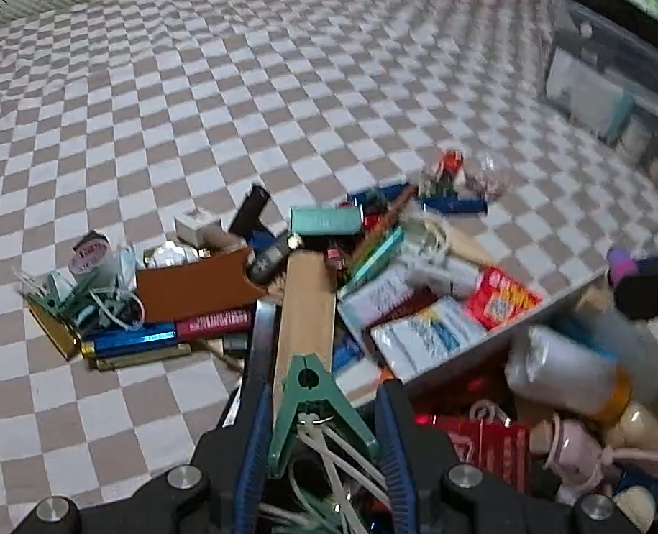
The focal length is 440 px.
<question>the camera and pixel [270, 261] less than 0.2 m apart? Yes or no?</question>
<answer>no</answer>
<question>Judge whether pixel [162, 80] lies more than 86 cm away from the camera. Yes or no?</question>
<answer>no</answer>
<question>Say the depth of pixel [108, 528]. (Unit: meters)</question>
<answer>approximately 0.064 m</answer>
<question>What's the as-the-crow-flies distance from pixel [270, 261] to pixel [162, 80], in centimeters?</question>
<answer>approximately 41.6 cm</answer>
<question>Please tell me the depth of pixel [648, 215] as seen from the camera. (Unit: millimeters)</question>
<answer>approximately 514 mm</answer>
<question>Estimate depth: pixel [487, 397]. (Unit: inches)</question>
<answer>approximately 10.9 in</answer>
